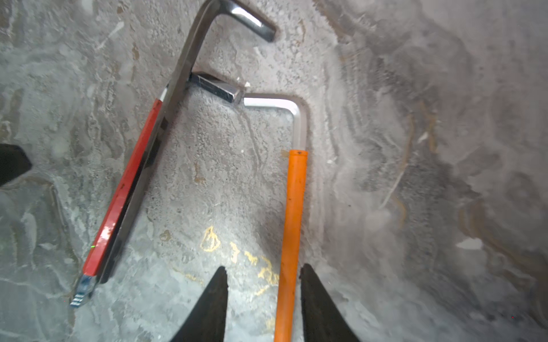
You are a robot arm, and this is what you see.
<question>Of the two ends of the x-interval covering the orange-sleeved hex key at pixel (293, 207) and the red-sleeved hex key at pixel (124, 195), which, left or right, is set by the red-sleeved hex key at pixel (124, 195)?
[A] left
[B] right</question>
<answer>[A] left</answer>
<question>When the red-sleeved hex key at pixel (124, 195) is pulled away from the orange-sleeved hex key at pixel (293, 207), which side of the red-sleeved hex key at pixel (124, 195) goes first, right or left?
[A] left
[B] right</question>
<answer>[A] left</answer>
